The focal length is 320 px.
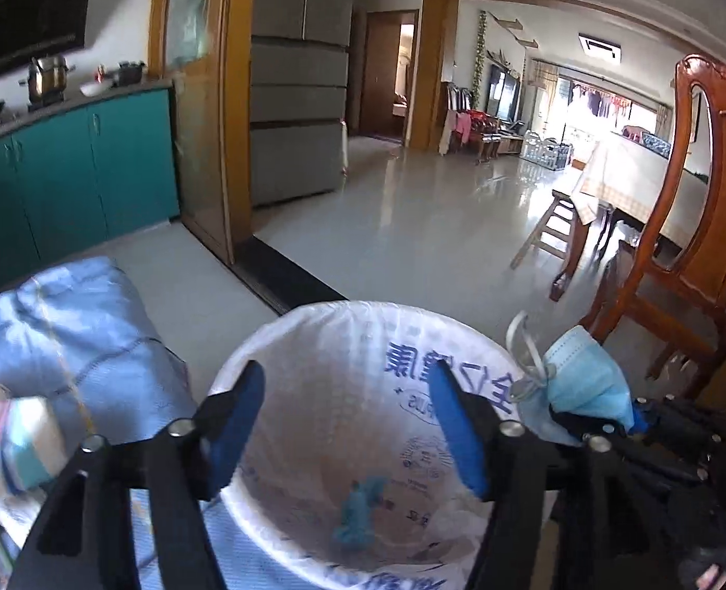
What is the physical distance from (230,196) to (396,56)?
453.8 centimetres

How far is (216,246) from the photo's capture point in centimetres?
126.0

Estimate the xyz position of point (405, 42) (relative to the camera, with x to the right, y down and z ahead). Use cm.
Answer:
(73.3, -396.3, 386.7)

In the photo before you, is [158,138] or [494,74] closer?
[158,138]

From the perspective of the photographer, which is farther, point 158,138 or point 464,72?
point 464,72

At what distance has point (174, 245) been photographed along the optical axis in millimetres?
1327

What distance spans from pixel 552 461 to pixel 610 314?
0.820m

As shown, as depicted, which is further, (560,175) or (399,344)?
(560,175)

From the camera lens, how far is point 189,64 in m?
0.960

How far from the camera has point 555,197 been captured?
1.135 m

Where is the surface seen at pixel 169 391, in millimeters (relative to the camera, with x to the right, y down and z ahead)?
(-146, 75, 204)

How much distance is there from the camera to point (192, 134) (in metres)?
1.114

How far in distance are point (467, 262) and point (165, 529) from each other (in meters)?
1.553

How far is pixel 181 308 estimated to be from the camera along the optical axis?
39.16 inches

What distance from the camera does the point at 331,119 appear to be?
5.745ft

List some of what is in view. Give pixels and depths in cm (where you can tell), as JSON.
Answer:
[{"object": "light blue cloth", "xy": [87, 315], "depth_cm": 24.0}, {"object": "white-lined trash bin", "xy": [306, 336], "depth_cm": 30.7}, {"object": "wooden chair", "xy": [692, 242]}, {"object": "mask", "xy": [583, 383], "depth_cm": 12.9}]

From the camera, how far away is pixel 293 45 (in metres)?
1.298

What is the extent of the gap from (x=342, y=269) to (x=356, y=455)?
99.4 centimetres
